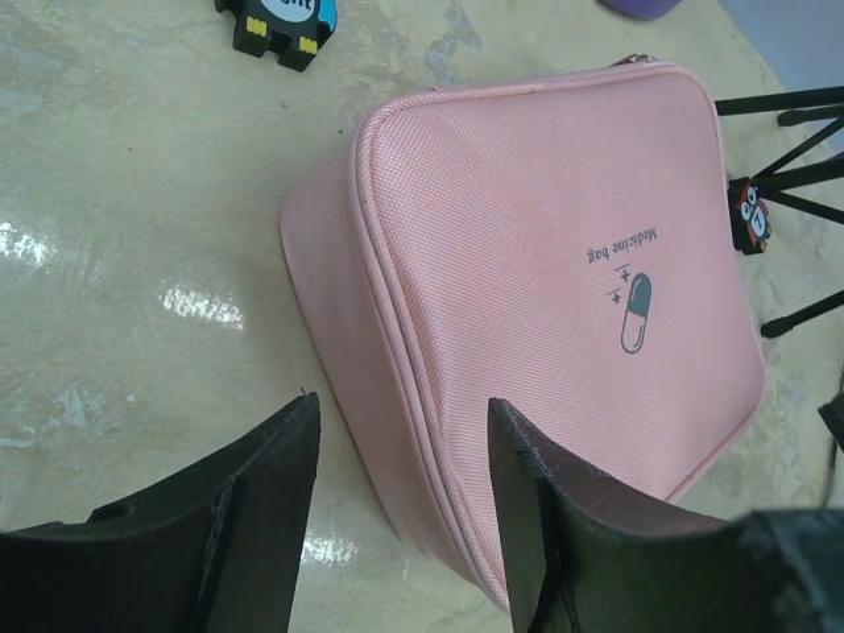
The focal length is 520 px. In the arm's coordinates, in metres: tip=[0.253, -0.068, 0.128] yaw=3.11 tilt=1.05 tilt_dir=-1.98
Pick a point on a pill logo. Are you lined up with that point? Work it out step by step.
Pill logo: at (637, 310)
Where the gripper would land if lowered vertically: (275, 389)
Error right in the picture ≈ 0.147 m
Error up in the picture ≈ 0.040 m
Picture right, in the arm's axes = (cos(yaw), sin(yaw)) = (cos(3.11), sin(3.11)) = (-1.000, 0.032)
Picture up, in the arm's axes = (-sin(yaw), cos(yaw)) = (-0.032, -1.000)
Move = error right × picture right + error up × picture up = 0.147 × (-1.000, 0.032) + 0.040 × (-0.032, -1.000) = (-0.148, -0.035) m
Goal = tip + move = (0.253, -0.068) + (-0.148, -0.035) = (0.105, -0.103) m
Length of the move = √((-0.148)² + (-0.035)²) = 0.152 m
Lined up (within 0.02 m)? 0.152 ≥ 0.02, so no
